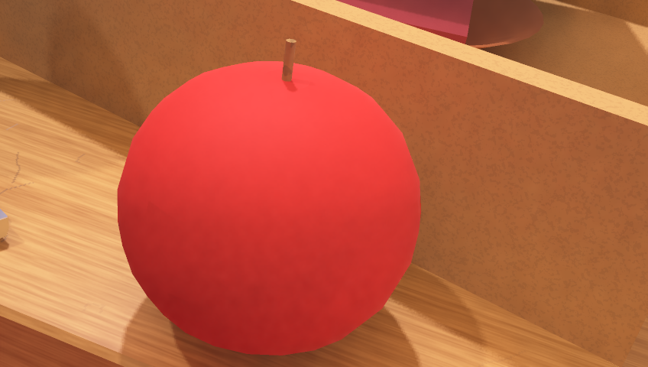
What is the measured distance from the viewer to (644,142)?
0.190m

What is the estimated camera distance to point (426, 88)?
22.0cm

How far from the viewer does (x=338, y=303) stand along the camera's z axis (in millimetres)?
169

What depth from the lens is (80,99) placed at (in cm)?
31.9

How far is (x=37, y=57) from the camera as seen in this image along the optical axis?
328 millimetres

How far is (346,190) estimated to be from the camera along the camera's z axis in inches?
6.43

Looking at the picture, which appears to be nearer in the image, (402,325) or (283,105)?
(283,105)

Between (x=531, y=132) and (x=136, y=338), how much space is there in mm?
126

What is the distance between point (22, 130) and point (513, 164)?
19.4cm

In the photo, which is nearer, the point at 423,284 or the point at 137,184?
the point at 137,184

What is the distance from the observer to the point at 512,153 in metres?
0.212

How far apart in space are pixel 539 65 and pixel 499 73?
242mm

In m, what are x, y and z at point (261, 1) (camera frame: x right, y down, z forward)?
(-0.021, -0.062, 0.244)

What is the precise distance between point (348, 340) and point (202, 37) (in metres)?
0.125

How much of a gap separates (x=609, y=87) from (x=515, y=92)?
240 mm

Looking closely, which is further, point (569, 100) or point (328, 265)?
point (569, 100)

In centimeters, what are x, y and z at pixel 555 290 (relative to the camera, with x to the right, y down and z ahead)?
(7.1, 3.3, 22.1)

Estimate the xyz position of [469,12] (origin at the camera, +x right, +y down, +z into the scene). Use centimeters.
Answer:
(8.1, -9.5, 39.7)

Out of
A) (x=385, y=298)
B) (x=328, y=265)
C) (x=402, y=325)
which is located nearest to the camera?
(x=328, y=265)

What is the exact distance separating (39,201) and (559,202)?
0.566 ft

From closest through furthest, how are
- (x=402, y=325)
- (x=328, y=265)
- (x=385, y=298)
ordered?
(x=328, y=265) → (x=385, y=298) → (x=402, y=325)

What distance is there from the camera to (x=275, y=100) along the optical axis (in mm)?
170

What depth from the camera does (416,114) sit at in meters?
0.226
